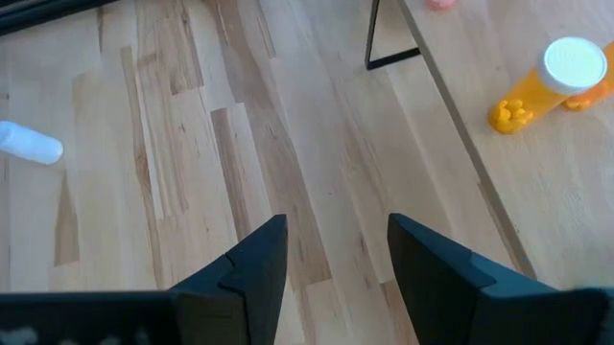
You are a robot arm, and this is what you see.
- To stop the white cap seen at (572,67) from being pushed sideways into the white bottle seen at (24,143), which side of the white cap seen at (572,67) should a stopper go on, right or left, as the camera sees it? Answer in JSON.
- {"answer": "left"}
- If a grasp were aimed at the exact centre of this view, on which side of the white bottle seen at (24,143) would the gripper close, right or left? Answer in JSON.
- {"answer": "right"}
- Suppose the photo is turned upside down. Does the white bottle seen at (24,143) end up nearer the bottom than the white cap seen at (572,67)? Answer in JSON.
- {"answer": "no"}
